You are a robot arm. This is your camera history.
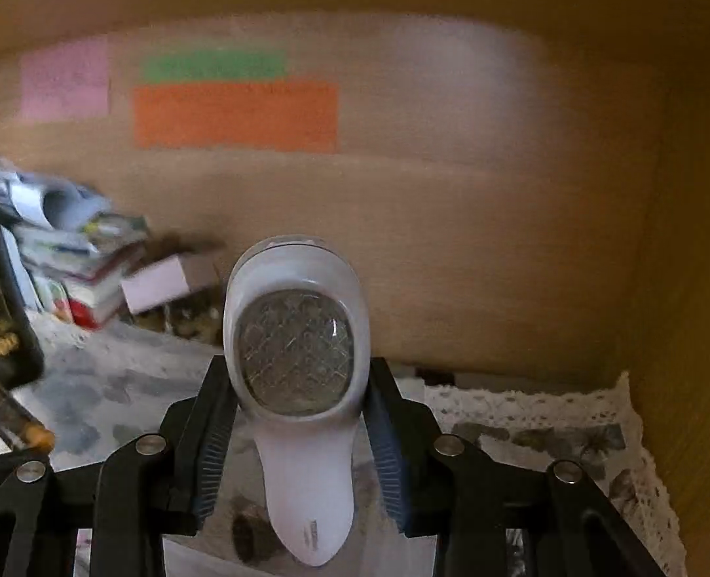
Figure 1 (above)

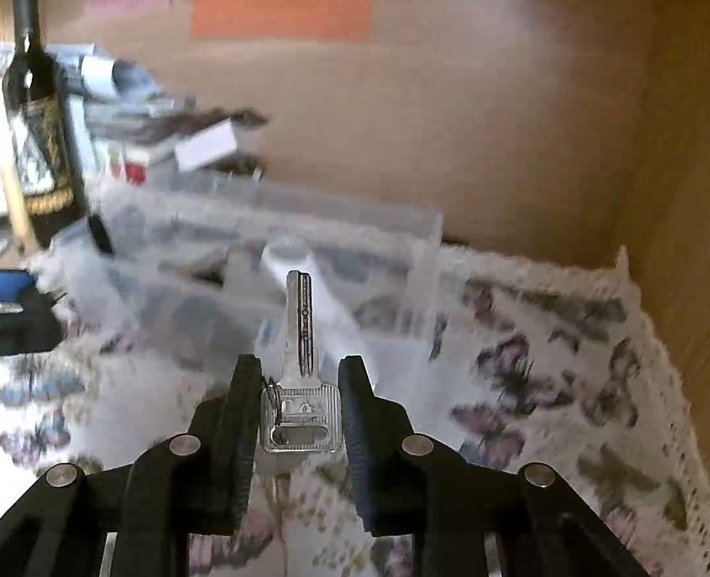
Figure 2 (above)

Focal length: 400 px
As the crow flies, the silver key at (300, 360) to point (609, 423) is 10 in.
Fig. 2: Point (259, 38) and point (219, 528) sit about 18 in from each other.
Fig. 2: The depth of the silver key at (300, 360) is 4 in.
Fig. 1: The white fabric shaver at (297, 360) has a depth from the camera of 4 in.
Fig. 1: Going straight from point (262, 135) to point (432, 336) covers 10 in.
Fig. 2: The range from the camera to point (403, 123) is 16 in.
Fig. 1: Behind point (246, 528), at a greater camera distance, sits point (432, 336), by 7 in.
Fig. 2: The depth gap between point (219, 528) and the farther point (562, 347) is 10 in.
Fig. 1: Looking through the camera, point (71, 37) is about 11 in away.
